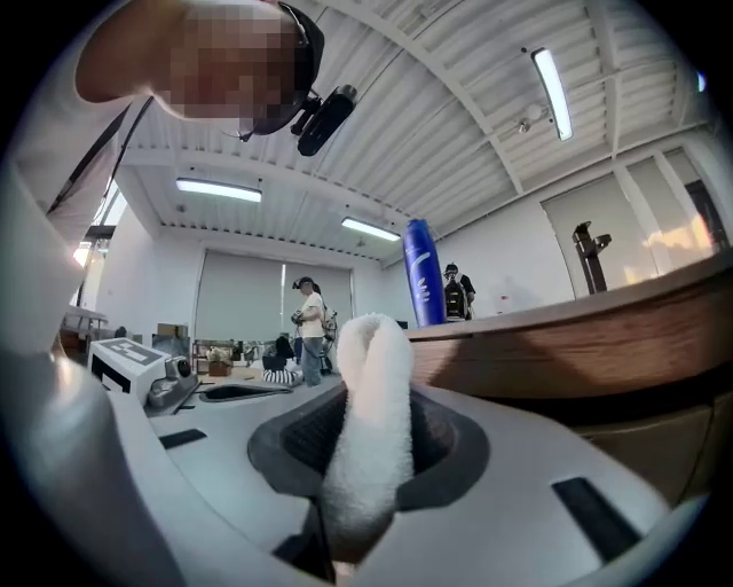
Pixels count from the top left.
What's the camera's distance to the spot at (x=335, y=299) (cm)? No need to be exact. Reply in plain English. From where the picture was taken, the spot at (x=335, y=299) is about 456 cm away.
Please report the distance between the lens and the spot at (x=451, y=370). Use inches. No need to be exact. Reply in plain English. In camera coordinates, the spot at (x=451, y=370) has a depth of 6 in.
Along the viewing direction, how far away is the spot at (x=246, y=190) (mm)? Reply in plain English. The spot at (x=246, y=190) is at a depth of 1813 mm.
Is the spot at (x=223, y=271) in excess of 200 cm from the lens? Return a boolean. true
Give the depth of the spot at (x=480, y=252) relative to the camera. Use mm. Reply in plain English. The spot at (x=480, y=252) has a depth from the camera of 3016 mm.
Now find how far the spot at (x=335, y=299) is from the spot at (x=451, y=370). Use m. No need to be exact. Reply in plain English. As the crow flies, the spot at (x=451, y=370) to the spot at (x=335, y=299) is 4.53 m.
